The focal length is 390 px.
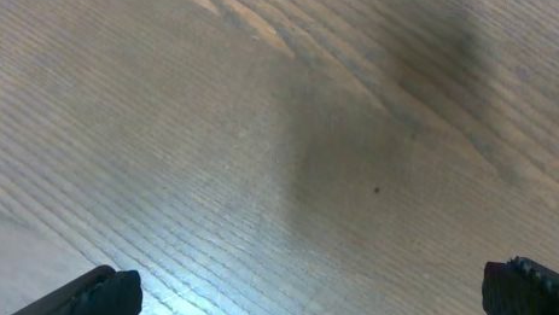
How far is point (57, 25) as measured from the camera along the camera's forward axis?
0.271m

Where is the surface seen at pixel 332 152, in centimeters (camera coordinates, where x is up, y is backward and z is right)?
(0.3, -25.8, 3.6)

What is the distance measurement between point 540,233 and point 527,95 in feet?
0.314

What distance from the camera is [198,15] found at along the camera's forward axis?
0.893 feet

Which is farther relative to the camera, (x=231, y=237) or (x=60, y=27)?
(x=60, y=27)

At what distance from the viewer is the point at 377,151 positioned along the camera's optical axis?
0.845 ft

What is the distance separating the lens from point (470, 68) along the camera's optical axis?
266 mm

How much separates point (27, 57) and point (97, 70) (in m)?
0.046

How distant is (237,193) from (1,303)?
0.151 meters

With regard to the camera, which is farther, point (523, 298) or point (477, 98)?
point (477, 98)

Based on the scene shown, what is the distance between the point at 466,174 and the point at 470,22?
112 millimetres

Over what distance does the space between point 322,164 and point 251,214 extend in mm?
56

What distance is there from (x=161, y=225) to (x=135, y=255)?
2.3 centimetres

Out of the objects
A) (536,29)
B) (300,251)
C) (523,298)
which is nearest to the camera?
(523,298)

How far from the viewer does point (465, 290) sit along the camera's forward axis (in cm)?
24.3

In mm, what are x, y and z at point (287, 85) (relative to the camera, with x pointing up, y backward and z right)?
(49, -265, 6)

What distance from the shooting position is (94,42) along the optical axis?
269mm

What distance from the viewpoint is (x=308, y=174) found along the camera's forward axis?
0.839ft

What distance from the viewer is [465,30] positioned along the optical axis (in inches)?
10.64

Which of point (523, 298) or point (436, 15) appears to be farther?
point (436, 15)

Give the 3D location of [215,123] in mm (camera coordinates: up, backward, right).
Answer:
(22, -261, -41)

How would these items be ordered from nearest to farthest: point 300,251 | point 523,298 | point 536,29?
point 523,298, point 300,251, point 536,29

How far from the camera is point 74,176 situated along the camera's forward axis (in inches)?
10.08
